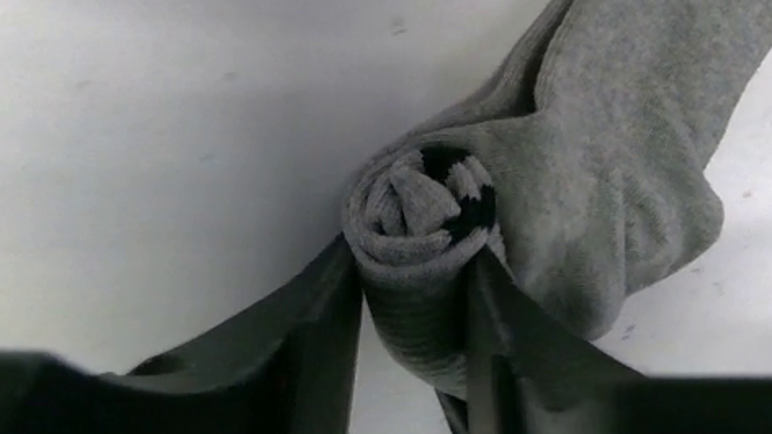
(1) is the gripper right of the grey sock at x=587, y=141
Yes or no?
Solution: No
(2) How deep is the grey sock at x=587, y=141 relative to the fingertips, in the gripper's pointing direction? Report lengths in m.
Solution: 0.031 meters
